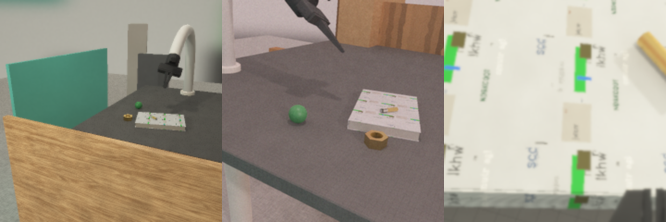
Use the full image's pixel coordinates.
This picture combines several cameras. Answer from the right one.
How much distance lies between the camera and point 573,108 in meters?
0.268

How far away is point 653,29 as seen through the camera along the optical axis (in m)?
0.301

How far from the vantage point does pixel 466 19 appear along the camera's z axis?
29.4cm

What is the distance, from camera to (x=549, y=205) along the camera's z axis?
0.846 ft

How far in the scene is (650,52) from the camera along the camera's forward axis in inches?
11.10

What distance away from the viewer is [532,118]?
264 mm
